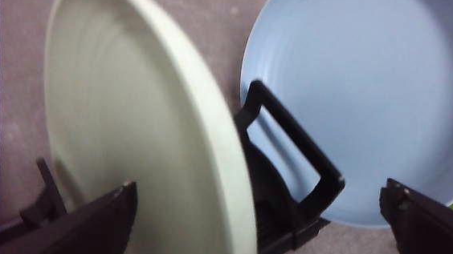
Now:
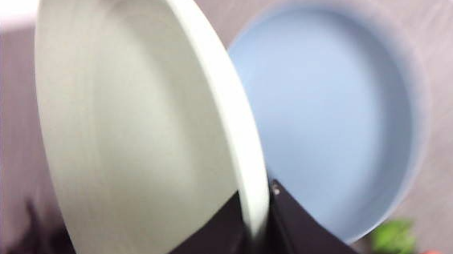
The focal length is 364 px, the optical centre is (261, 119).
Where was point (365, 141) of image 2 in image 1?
[439, 101]
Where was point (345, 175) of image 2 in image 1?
[411, 142]
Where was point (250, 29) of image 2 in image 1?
out of view
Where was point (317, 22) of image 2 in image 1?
out of view
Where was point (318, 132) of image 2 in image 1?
[377, 91]
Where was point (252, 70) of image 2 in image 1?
[299, 18]
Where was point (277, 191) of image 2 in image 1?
on the gripper
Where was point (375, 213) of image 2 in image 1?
[451, 187]
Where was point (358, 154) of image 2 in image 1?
[429, 117]
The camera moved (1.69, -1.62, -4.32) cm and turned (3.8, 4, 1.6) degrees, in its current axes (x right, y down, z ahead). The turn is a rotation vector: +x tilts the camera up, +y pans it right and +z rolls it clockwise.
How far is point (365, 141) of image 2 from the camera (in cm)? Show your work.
Match in image 1: (439, 101)
Lens distortion: small
Without the rotation = (439, 101) rotated by (-3.8, -4, -1.6) degrees = (408, 121)
Shift in x = 408 − 365 = 43 px
Pixels from centre = 408 − 261 = 147 px
Depth = (focal length × move right − pixels from centre × move ahead) ÷ shift = (364 × 1.69 − 147 × (-4.32)) ÷ 43 = (615.16 − (-635.04)) ÷ 43 = 1250.2 ÷ 43 = 29.1 cm
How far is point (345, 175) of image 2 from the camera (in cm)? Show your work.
Match in image 1: (411, 142)
Lens distortion: small
Without the rotation = (411, 142) rotated by (-3.8, -4, -1.6) degrees = (384, 162)
Shift in x = 384 − 345 = 39 px
Pixels from centre = 384 − 261 = 123 px
Depth = (focal length × move right − pixels from centre × move ahead) ÷ shift = (364 × 1.69 − 123 × (-4.32)) ÷ 39 = (615.16 − (-531.36)) ÷ 39 = 1146.52 ÷ 39 = 29.4 cm
